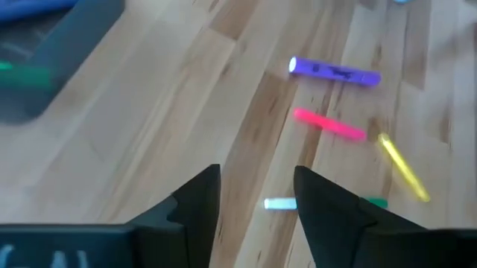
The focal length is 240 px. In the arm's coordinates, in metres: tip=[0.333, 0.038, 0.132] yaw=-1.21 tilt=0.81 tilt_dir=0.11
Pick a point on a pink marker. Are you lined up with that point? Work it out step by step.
Pink marker: at (307, 116)
Where the gripper would land, going straight down: (217, 212)
Offset right in the image ≈ 0.096 m
Offset up in the image ≈ 0.106 m
Image right, in the arm's axes = (cos(yaw), sin(yaw)) = (cos(-1.21), sin(-1.21)) = (0.353, -0.936)
Image up, in the arm's axes = (-sin(yaw), cos(yaw)) = (0.936, 0.353)
Move = offset right × image right + offset up × image up = 0.096 × (0.353, -0.936) + 0.106 × (0.936, 0.353) = (0.133, -0.052) m
Goal = tip + move = (0.333, 0.038) + (0.133, -0.052) = (0.466, -0.014) m
Distance to move = √(0.133² + (-0.052)²) = 0.143 m
Lined up (within 0.02 m)? 0.143 ≥ 0.02, so no
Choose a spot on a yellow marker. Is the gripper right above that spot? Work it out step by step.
Yellow marker: at (413, 181)
Where the gripper would land, going straight down: (217, 212)
Offset right in the image ≈ 0.223 m
Offset up in the image ≈ 0.040 m
Image right, in the arm's axes = (cos(yaw), sin(yaw)) = (cos(-1.21), sin(-1.21)) = (0.353, -0.936)
Image up, in the arm's axes = (-sin(yaw), cos(yaw)) = (0.936, 0.353)
Move = offset right × image right + offset up × image up = 0.223 × (0.353, -0.936) + 0.040 × (0.936, 0.353) = (0.116, -0.195) m
Goal = tip + move = (0.333, 0.038) + (0.116, -0.195) = (0.449, -0.157) m
Distance to move = √(0.116² + (-0.195)²) = 0.227 m
Lined up (within 0.02 m)? 0.227 ≥ 0.02, so no
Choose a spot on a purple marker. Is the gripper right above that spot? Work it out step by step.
Purple marker: at (303, 66)
Where the gripper would land, going straight down: (217, 212)
Offset right in the image ≈ 0.093 m
Offset up in the image ≈ 0.167 m
Image right, in the arm's axes = (cos(yaw), sin(yaw)) = (cos(-1.21), sin(-1.21)) = (0.353, -0.936)
Image up, in the arm's axes = (-sin(yaw), cos(yaw)) = (0.936, 0.353)
Move = offset right × image right + offset up × image up = 0.093 × (0.353, -0.936) + 0.167 × (0.936, 0.353) = (0.189, -0.028) m
Goal = tip + move = (0.333, 0.038) + (0.189, -0.028) = (0.522, 0.010) m
Distance to move = √(0.189² + (-0.028)²) = 0.191 m
Lined up (within 0.02 m)? 0.191 ≥ 0.02, so no
